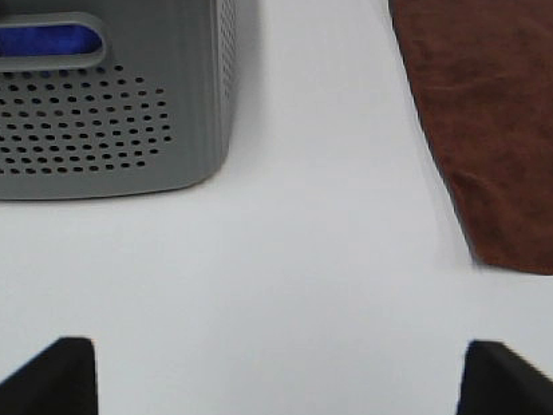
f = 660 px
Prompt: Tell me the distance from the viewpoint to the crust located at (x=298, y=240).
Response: I don't see any crust in this image.

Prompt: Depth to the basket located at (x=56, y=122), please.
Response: Its depth is about 0.409 meters.

